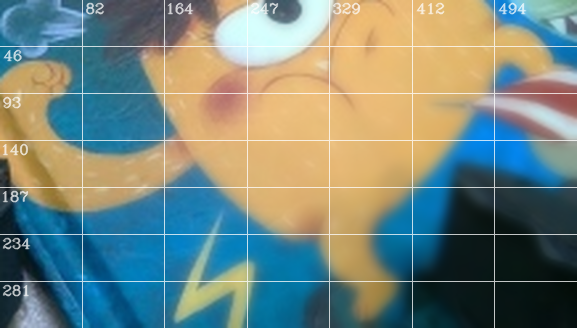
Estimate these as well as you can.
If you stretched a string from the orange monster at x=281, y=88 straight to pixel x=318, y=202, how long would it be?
The straight-line distance between the orange monster at x=281, y=88 and pixel x=318, y=202 is 2.3 cm.
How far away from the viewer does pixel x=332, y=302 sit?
Pixel x=332, y=302 sits 9.2 cm from the camera.
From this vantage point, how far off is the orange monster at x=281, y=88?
The z-distance from the camera to the orange monster at x=281, y=88 is 10.9 cm.
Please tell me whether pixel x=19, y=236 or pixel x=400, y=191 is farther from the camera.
Of the two, pixel x=19, y=236 and pixel x=400, y=191, the farther is pixel x=400, y=191.
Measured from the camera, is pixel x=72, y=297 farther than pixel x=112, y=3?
no
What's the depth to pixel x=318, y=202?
Seen from the camera, pixel x=318, y=202 lies at a depth of 10.0 cm.
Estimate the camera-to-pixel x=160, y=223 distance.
The camera sees pixel x=160, y=223 at a depth of 9.0 cm.
